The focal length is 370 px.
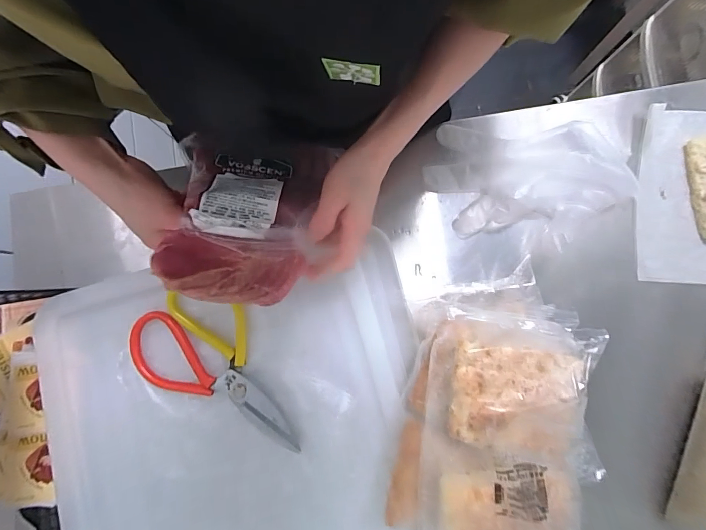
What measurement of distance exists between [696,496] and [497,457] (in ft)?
0.812

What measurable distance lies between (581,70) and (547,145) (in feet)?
3.708

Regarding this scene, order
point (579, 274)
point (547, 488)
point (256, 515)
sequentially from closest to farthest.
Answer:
point (547, 488) → point (256, 515) → point (579, 274)

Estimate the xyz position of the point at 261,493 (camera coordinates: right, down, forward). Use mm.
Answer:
(-89, 223, 377)

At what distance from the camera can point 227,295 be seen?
0.281m

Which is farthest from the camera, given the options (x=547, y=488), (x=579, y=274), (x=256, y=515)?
(x=579, y=274)

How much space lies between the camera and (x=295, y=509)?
1.232ft

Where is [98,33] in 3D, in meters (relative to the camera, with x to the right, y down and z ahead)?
(-0.121, -0.110, 0.171)

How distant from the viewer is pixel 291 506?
0.376 m

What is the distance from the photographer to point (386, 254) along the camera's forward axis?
416 millimetres

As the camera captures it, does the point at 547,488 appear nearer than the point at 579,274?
Yes

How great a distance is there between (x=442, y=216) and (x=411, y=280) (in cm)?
8.2

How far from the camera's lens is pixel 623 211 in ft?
1.334

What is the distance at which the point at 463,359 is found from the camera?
31.1 cm

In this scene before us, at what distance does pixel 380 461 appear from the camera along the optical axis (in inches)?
14.61

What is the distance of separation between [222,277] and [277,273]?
42 mm

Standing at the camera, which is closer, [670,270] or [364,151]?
[364,151]

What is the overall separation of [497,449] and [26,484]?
1.489 ft

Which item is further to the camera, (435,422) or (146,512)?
(146,512)

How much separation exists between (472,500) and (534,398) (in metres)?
0.094

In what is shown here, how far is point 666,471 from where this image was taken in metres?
0.402

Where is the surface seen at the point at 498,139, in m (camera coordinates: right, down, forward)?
(0.180, -0.155, 0.435)

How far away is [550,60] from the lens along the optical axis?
1256 mm
